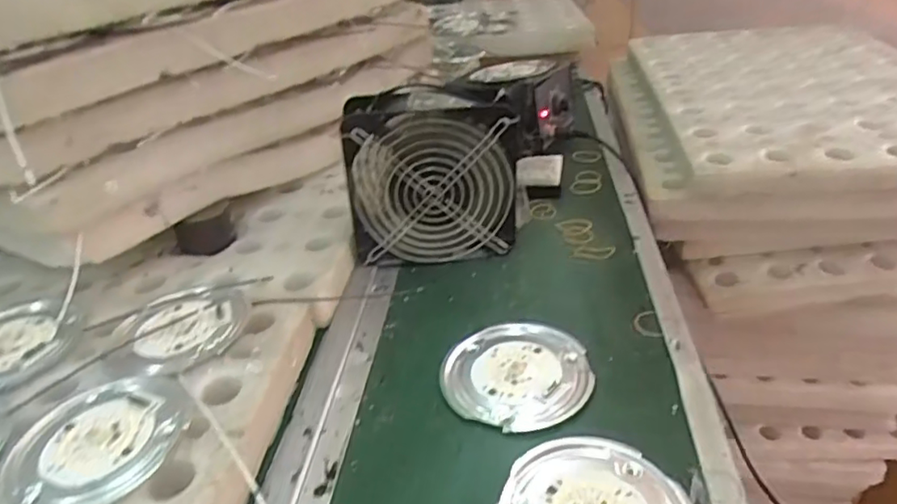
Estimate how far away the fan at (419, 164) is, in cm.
54.5
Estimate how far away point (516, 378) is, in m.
0.43
